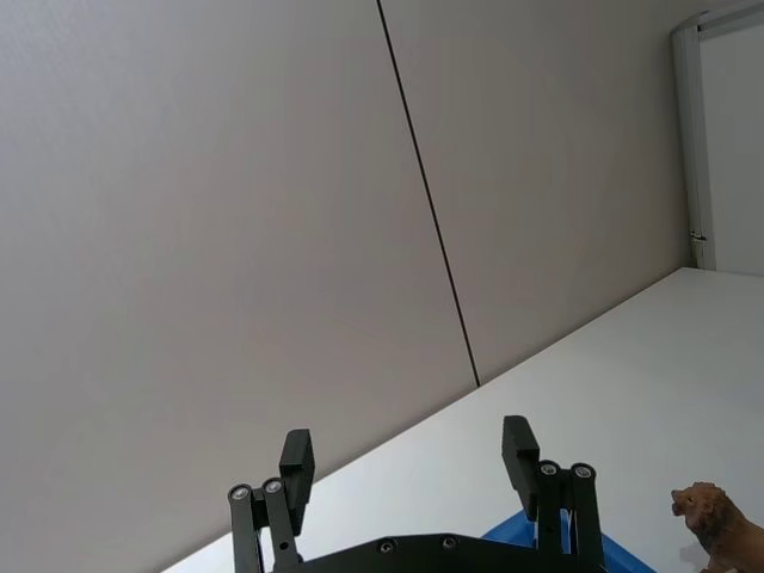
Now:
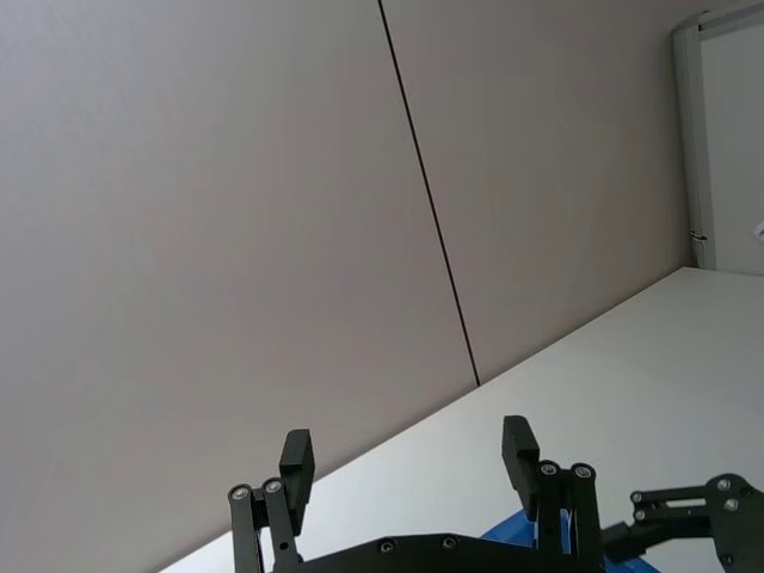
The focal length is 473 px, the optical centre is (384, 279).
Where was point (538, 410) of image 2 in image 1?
[540, 410]
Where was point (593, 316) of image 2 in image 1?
[594, 317]
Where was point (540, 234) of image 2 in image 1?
[540, 235]
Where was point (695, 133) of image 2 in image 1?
[694, 133]
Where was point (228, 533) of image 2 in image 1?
[229, 533]
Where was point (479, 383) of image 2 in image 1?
[479, 384]
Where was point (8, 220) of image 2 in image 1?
[10, 221]
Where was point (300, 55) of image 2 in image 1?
[300, 57]
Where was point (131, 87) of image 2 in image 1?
[132, 89]
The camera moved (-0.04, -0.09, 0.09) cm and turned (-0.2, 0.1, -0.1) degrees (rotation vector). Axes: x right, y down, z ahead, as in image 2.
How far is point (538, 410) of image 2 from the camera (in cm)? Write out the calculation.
Match in image 1: (540, 410)
Lens distortion: small
With the camera's turn undone = (540, 410) rotated by (0.2, -0.1, 0.1) degrees = (539, 408)
Shift in y = 408 - 410 = -2 px, too small to triangulate
Depth by eye ≈ 51.5 cm
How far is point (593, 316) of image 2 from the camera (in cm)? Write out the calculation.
Match in image 1: (594, 317)
Lens distortion: small
With the camera's turn undone = (594, 317) rotated by (0.2, -0.1, 0.1) degrees = (593, 316)
Shift in x = 593 - 593 = 0 px, too small to triangulate
Depth by eye ≈ 67.2 cm
